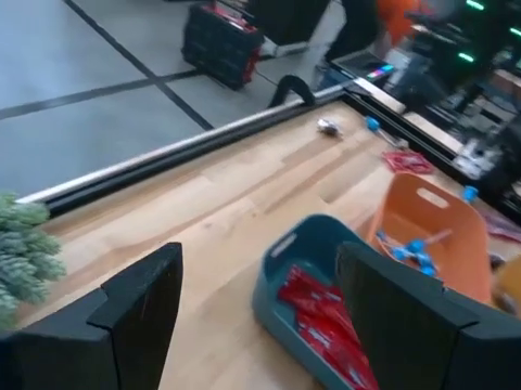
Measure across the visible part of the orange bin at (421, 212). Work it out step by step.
Actual size ≈ 16.6 cm
Edge pixels: (381, 204), (487, 259)
Apparent size = sqrt((487 - 381)^2 + (259 - 204)^2) = 119 px
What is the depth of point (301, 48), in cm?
343.0
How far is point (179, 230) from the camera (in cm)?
44.9
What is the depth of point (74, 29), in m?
2.48
